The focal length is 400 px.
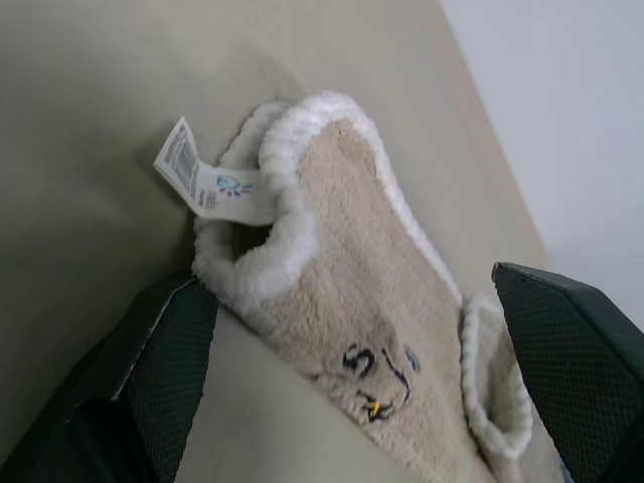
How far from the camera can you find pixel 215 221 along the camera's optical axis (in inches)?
3.55

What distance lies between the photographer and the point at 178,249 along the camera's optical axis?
0.09 m

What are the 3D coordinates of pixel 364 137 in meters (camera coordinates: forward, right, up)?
(0.154, 0.017, 0.042)

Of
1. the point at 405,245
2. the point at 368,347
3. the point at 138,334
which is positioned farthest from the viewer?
the point at 405,245

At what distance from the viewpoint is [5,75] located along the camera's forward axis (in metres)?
0.07

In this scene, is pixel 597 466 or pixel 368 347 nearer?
pixel 597 466

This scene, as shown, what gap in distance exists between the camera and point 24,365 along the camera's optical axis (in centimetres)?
6.5

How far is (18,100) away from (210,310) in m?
0.05

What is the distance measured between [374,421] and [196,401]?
68mm

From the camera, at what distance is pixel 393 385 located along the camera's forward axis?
13.3 centimetres

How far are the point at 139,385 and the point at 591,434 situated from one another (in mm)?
74

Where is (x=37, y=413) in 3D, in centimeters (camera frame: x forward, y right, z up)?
(6.5, -4.8, -2.8)

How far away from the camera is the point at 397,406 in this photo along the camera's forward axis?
13.3 cm

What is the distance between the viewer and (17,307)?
0.217 feet

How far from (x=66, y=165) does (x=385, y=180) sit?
11.9 centimetres

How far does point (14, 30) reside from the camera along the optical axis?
0.246ft

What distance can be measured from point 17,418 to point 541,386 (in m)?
0.10

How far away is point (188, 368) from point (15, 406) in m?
0.03

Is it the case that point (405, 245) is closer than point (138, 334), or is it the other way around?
point (138, 334)

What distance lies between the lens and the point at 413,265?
6.95 inches

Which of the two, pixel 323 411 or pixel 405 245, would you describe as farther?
pixel 405 245

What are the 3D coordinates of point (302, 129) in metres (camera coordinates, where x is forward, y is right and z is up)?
(0.121, -0.006, 0.035)

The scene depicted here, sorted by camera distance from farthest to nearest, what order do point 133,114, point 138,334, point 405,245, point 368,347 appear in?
point 405,245 > point 368,347 > point 133,114 > point 138,334
